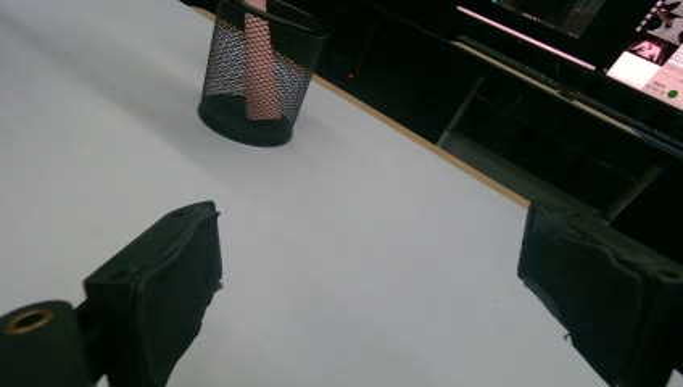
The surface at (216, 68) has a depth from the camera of 0.261 m.
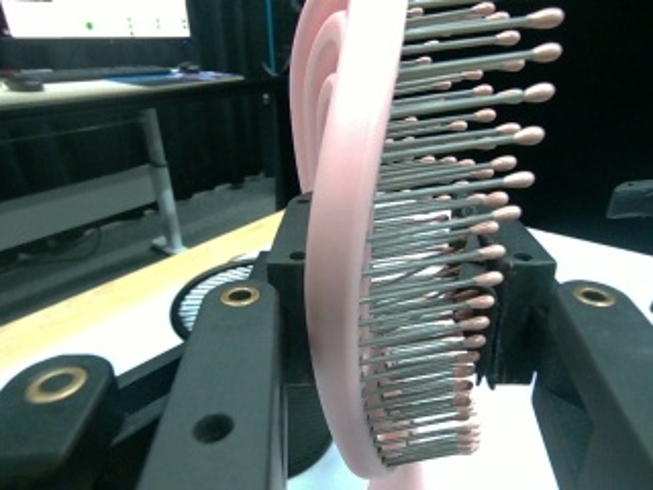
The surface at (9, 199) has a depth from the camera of 1.682 m.
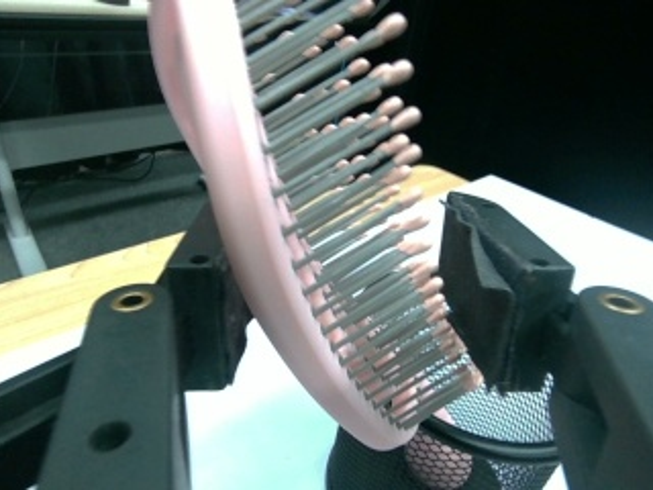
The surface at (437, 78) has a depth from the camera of 1.308 m.
